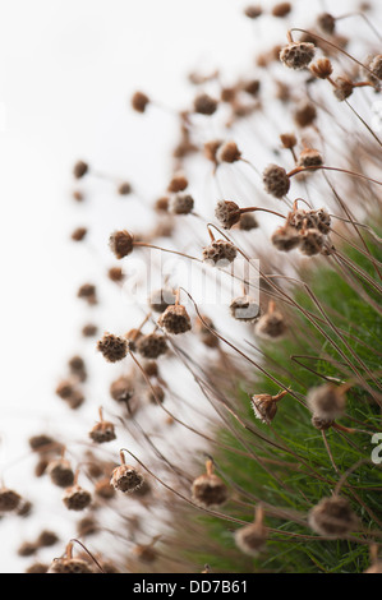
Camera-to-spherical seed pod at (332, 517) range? Its depth is about 12.7 inches.
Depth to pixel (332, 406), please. Around 12.6 inches.
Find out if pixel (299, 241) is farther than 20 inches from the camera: No.
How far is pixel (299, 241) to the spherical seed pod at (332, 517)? Somewhere around 4.4 inches.
